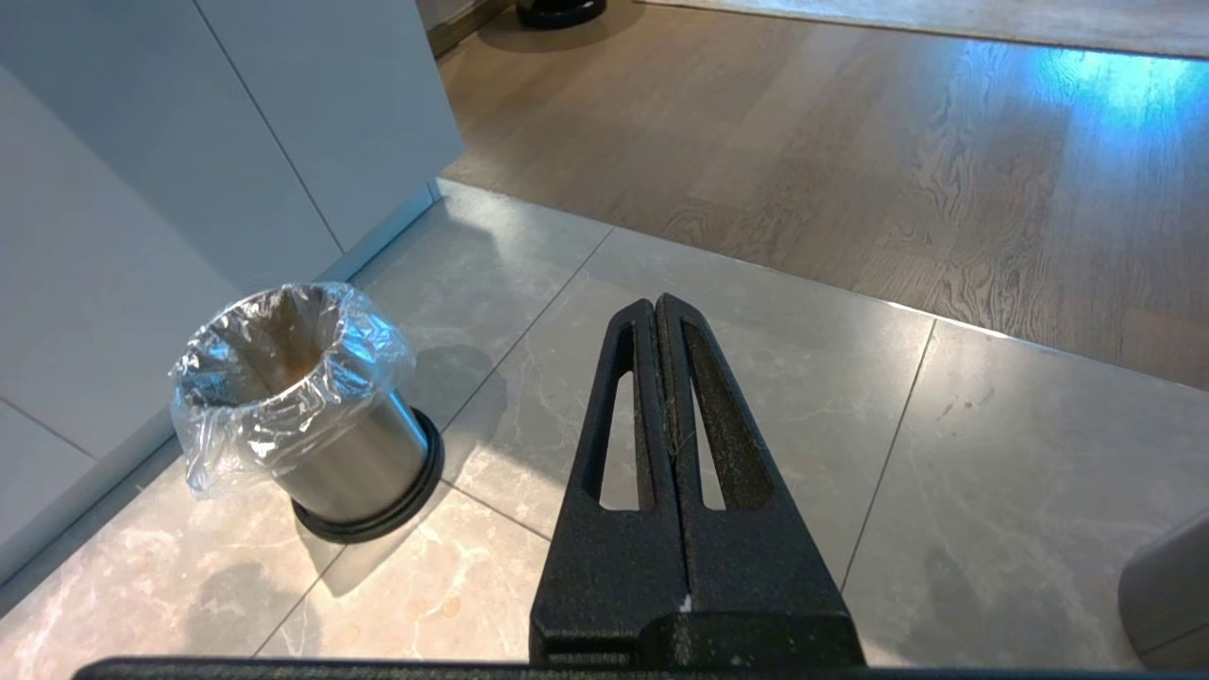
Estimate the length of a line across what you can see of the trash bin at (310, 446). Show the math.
Real span ≈ 34.5 cm
Endpoints: (271, 290), (334, 540)
Span in pixels = √((334 − 271)² + (540 − 290)²) = 258 px
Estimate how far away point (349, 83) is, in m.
0.969
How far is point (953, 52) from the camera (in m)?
1.427
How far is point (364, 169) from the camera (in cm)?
104.6
